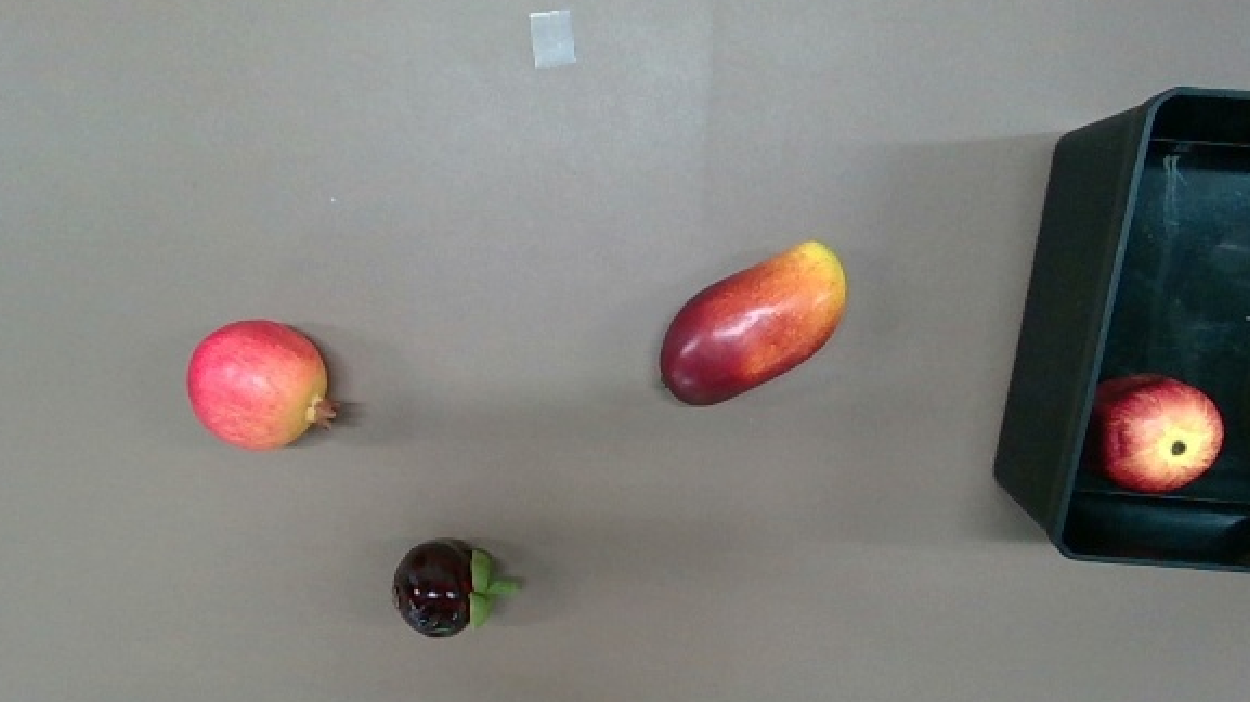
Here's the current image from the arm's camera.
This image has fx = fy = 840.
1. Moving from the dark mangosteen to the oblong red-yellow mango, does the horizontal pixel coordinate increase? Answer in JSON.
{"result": "yes"}
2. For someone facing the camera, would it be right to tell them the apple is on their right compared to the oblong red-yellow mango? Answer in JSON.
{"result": "no"}
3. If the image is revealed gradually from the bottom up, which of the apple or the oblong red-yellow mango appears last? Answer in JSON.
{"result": "the oblong red-yellow mango"}
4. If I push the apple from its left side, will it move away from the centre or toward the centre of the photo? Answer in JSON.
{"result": "away from the centre"}
